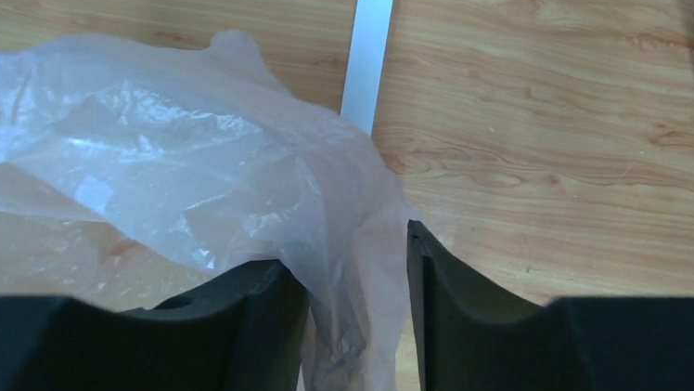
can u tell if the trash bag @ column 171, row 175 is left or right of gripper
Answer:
left
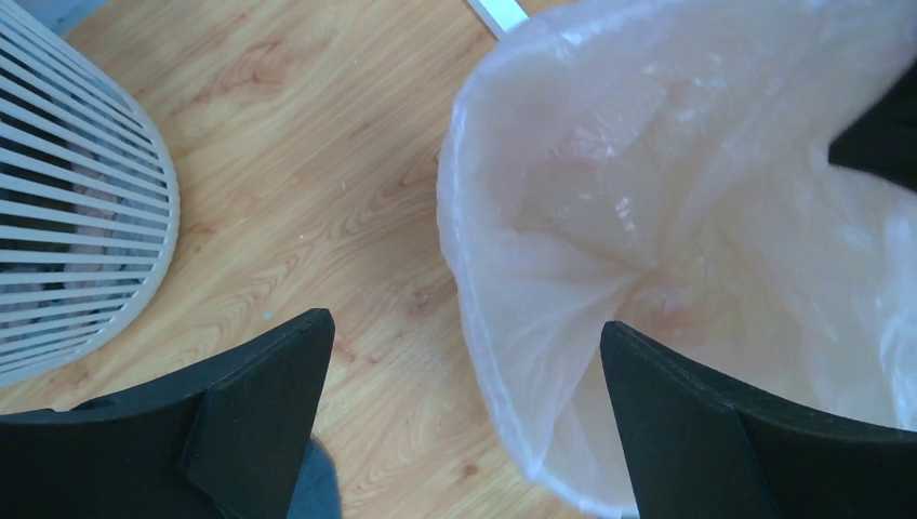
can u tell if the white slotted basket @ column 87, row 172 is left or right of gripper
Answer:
left
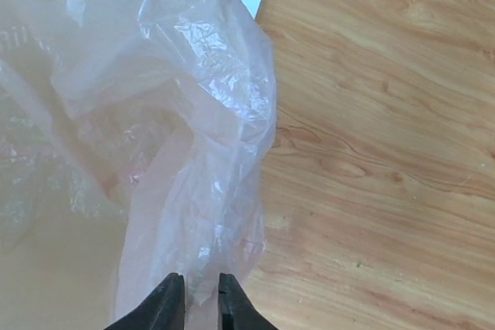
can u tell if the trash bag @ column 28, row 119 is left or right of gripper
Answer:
left
